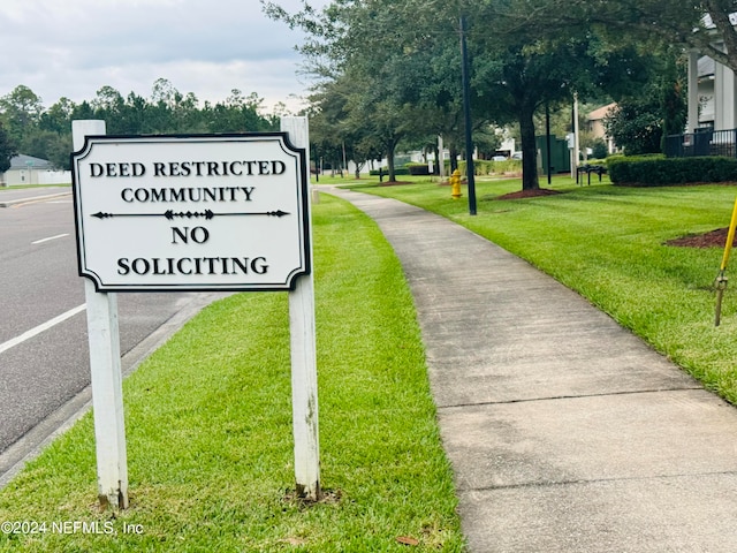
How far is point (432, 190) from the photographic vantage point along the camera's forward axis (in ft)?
126

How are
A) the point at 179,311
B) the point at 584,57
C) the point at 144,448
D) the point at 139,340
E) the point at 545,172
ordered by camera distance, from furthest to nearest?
the point at 545,172, the point at 584,57, the point at 179,311, the point at 139,340, the point at 144,448

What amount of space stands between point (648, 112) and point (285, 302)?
36411 millimetres

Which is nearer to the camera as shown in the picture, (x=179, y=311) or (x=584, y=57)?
(x=179, y=311)

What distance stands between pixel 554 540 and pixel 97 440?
6.73 feet

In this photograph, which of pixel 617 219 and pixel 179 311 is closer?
pixel 179 311

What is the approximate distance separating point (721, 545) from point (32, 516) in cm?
295

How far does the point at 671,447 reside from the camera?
452 centimetres

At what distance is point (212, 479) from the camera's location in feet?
13.9

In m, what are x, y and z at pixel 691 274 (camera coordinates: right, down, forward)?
(3.52, -0.02, 9.46)

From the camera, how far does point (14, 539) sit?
12.2ft

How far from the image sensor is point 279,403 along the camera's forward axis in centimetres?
555

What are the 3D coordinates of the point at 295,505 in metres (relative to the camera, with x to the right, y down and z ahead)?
(-0.33, 1.03, 3.92)

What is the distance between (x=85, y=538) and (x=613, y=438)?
107 inches

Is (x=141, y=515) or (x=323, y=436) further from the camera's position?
(x=323, y=436)

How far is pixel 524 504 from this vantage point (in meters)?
3.88

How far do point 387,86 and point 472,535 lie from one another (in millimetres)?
21198

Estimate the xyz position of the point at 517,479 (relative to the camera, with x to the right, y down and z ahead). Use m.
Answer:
(0.72, 0.98, 4.17)

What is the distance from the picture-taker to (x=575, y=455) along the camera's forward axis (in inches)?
176

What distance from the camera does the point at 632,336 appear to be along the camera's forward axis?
6996mm

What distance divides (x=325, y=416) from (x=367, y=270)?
6.66m

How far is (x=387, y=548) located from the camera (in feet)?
11.3

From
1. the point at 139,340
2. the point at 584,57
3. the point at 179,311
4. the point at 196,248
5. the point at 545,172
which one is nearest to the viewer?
the point at 196,248
